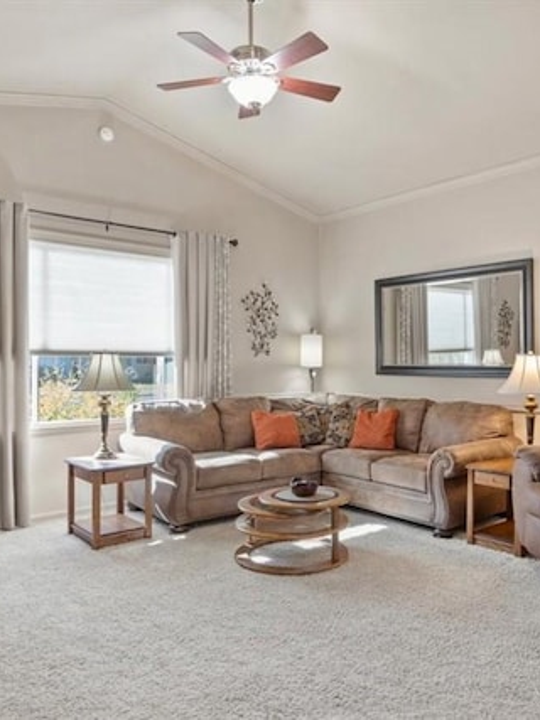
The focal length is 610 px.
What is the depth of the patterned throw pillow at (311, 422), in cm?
567.2
